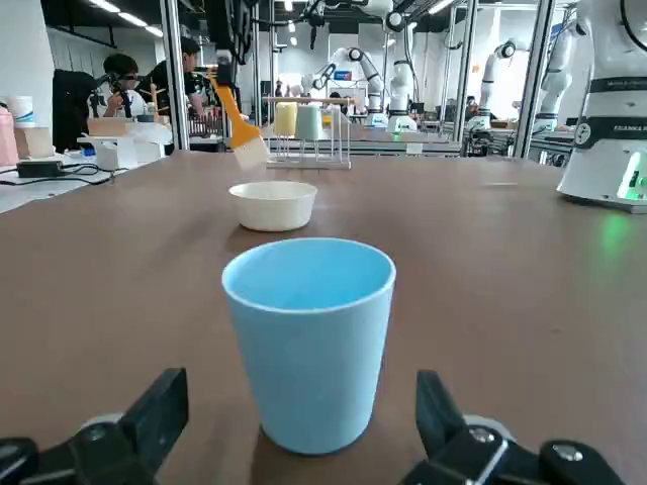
1. how big is the cup lengthwise
Around 0.10 meters long.
2. Looking at the picture, what's the actual width of the cup?
roughly 0.07 meters
